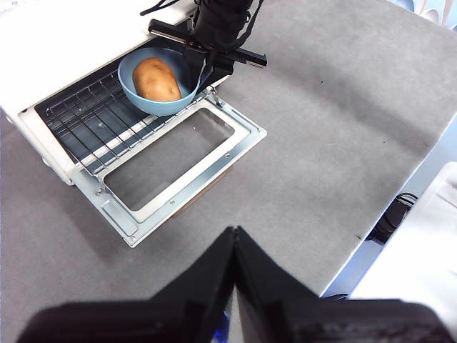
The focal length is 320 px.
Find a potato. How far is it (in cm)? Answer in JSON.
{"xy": [158, 79], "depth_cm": 50.1}
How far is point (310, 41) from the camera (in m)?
0.77
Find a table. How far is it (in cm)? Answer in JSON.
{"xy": [343, 128], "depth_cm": 63.4}
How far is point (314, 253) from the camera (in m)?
0.51
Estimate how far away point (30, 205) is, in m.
0.54
